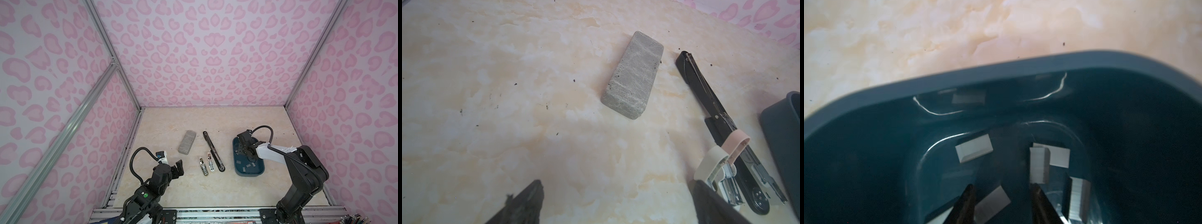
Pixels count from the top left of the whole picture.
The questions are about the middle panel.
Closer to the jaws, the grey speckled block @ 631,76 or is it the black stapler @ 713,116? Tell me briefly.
The nearer one: the grey speckled block.
